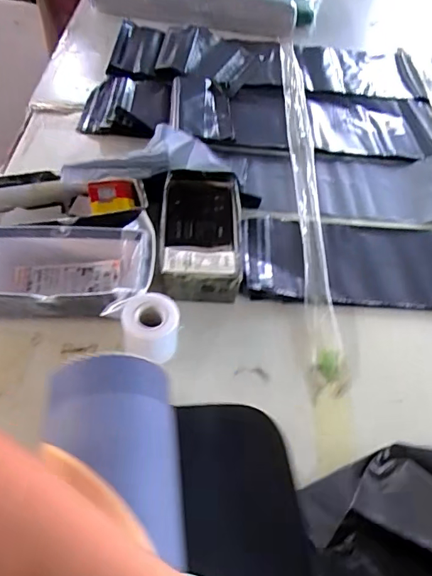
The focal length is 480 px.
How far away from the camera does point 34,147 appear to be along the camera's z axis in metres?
0.82

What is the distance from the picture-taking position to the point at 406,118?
40.23 inches

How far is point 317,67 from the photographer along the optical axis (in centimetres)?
105.6

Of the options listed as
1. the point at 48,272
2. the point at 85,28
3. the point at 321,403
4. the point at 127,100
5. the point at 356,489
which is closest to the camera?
the point at 356,489

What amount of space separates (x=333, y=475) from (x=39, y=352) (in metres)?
0.37

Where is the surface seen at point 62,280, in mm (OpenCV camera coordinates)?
(-209, -11, 644)

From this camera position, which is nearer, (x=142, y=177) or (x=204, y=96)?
(x=142, y=177)

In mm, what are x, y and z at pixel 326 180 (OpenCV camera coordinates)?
(199, -193, 863)

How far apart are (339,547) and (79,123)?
751mm

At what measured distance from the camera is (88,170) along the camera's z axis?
67.1 cm

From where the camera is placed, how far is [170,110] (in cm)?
90.6

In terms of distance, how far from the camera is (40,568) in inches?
11.30

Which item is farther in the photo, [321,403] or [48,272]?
[48,272]

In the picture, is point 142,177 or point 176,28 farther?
point 176,28

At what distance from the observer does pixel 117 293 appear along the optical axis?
0.56m

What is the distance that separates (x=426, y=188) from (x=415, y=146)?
7.27 inches

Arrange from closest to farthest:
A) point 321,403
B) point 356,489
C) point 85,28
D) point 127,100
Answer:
point 356,489
point 321,403
point 127,100
point 85,28

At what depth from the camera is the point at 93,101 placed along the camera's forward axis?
84.4 centimetres

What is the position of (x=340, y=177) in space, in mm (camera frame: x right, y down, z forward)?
(224, -199, 868)

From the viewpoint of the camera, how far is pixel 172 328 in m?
0.54

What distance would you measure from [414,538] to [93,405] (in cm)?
33.7

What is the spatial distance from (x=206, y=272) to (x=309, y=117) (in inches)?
19.38

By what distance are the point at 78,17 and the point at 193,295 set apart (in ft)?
2.41
